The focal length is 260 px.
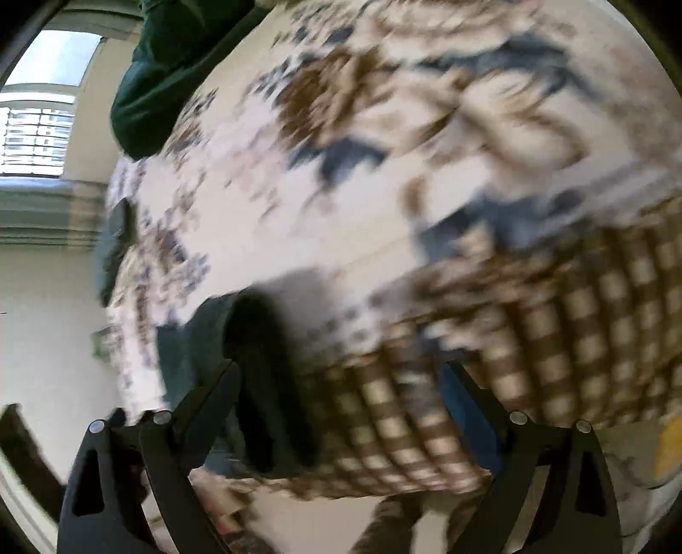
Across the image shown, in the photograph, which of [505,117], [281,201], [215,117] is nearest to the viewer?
[505,117]

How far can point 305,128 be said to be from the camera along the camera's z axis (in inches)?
8.99

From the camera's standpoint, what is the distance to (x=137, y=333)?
54.7 centimetres

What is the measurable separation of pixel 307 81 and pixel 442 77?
162 millimetres

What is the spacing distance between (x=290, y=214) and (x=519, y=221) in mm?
192

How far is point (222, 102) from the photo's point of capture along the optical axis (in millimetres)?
334

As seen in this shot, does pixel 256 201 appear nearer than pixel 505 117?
No

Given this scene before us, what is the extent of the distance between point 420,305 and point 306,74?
0.293m

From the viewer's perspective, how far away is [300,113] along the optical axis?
0.234m

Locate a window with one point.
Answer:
(34, 136)

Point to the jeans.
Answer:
[200,336]

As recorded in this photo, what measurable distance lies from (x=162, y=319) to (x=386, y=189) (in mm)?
473

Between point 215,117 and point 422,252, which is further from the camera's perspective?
point 215,117

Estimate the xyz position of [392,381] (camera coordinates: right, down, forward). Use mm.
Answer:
(39, 67, 177)

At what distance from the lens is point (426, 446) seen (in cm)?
15.9

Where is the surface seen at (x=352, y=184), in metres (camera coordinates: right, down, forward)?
(0.011, -0.084, 0.198)

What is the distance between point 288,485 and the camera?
9.85 inches

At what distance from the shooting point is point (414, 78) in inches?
6.41

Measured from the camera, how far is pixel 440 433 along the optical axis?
154mm
